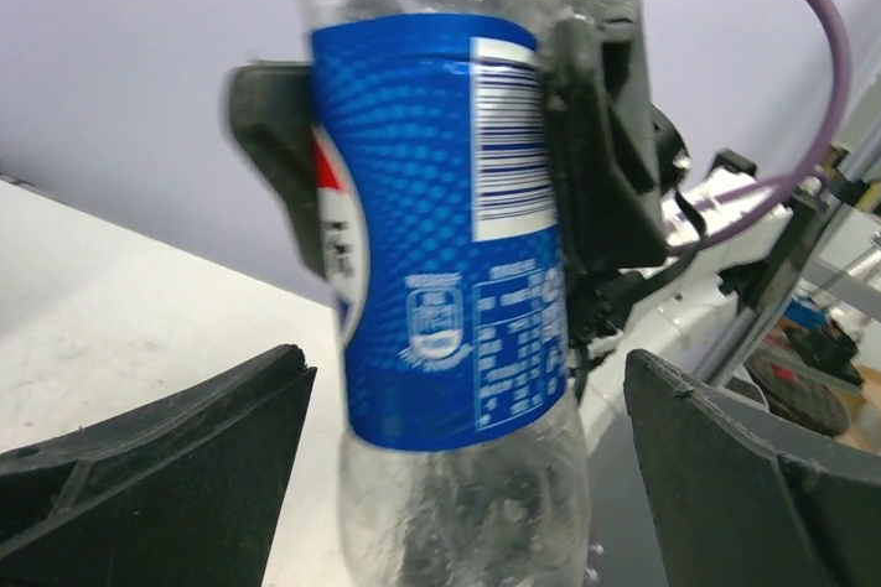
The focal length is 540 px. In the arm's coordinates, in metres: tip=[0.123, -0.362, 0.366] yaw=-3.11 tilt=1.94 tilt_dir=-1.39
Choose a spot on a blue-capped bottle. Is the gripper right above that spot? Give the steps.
Blue-capped bottle: at (464, 505)
Spot straight below the gripper: below the picture
Offset right in the picture ≈ 0.004 m
Offset up in the picture ≈ -0.047 m (measured parallel to the ground, though from here the point appears above the landing spot)
Picture right, in the arm's axes = (cos(yaw), sin(yaw)) = (cos(-3.11), sin(-3.11)) = (-1.000, -0.032)
Picture up, in the arm's axes = (-sin(yaw), cos(yaw)) = (0.032, -1.000)
Move = offset right × picture right + offset up × picture up = 0.004 × (-1.000, -0.032) + (-0.047) × (0.032, -1.000) = (-0.006, 0.047) m
Target = tip + move = (0.123, -0.362) + (-0.006, 0.047) = (0.117, -0.315) m
Length of the move = √((-0.006)² + 0.047²) = 0.047 m
Lined up (within 0.02 m)? 0.047 ≥ 0.02, so no
